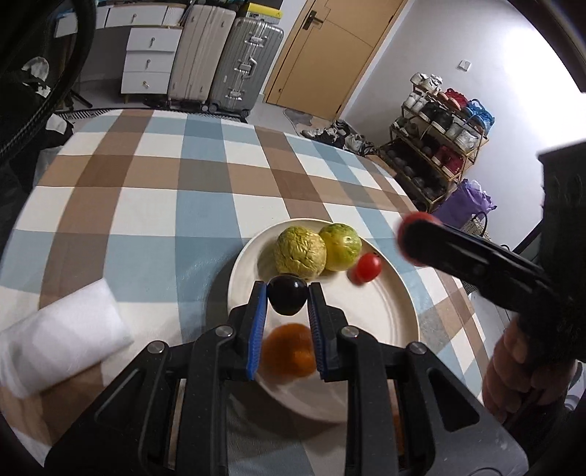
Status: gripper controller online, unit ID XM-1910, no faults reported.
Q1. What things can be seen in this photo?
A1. There is a plate of round fruit-like items on a checked tablecloth, a white roll, a black gripper, suitcases, drawers, a door and a rack of shoes.

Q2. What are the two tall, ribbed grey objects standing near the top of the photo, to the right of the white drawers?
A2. Suitcases

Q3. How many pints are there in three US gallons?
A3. There are 24 pints in three US gallons.

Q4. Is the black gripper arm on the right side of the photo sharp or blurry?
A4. Blurry

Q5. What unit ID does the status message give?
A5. XM-1910

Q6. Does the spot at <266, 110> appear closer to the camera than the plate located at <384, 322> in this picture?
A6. No.

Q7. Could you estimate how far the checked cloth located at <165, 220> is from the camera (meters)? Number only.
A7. 0.201

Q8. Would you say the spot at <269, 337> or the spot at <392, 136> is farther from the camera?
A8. spot at <392, 136>

